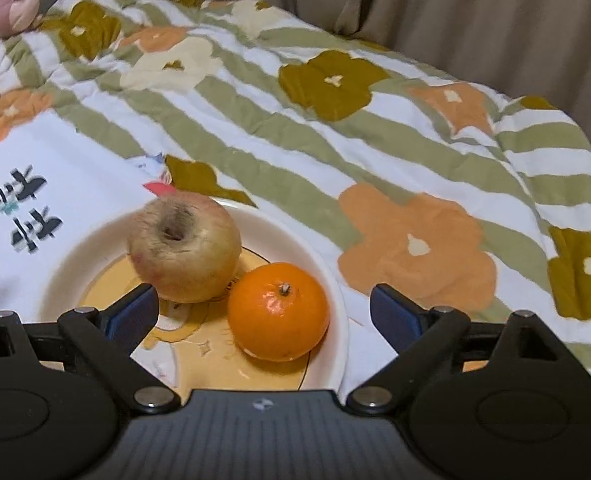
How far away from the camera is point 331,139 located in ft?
2.28

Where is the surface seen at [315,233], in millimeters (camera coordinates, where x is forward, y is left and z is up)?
(542, -30, 10)

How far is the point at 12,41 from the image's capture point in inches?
28.57

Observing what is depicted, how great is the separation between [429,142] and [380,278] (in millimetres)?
308

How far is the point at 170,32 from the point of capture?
0.93 metres

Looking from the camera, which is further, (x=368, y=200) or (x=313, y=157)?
(x=313, y=157)

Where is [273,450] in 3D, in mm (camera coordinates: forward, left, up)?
(48, 3, -31)

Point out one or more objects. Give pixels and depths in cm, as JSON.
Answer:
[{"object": "soft quilt", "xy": [306, 119], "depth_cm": 74.0}, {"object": "apple", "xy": [184, 251], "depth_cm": 20.7}, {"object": "plate", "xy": [333, 293], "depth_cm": 23.3}]

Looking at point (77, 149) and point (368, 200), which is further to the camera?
point (368, 200)

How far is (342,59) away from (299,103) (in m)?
0.20

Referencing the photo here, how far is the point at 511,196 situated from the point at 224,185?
1.676 ft

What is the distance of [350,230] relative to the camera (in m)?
0.55

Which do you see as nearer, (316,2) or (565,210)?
(565,210)

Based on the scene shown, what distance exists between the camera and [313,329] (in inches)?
8.15

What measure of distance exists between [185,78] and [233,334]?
733 mm

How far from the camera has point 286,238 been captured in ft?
0.86

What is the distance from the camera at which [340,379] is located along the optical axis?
7.88 inches

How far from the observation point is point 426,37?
38.80 inches
